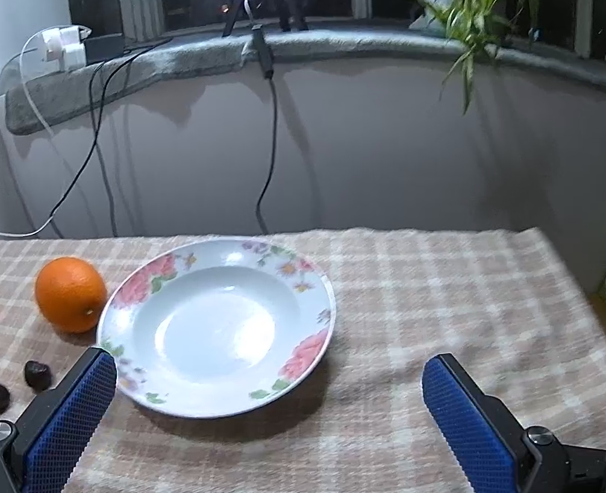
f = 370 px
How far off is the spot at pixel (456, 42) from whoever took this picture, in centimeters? About 41.2 cm.
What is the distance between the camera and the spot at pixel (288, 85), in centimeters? Approximately 44.8 cm.
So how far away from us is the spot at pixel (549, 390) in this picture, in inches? Maybe 8.8 in.
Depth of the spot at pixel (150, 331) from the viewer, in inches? The spot at pixel (150, 331) sits about 10.8 in away.
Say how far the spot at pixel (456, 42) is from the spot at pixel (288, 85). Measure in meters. It comes to 0.237 m.
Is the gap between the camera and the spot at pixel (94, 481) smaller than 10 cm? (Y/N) N
